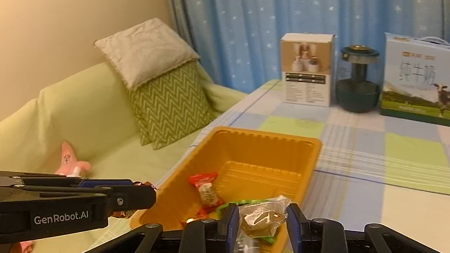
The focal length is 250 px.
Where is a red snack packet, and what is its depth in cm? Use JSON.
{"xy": [202, 181], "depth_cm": 40.3}
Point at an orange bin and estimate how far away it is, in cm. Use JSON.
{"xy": [256, 164], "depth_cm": 49.5}
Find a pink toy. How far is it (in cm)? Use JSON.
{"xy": [71, 167], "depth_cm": 97.7}
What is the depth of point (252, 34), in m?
1.199
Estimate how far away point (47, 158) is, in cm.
94.7
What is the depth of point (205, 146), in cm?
46.1
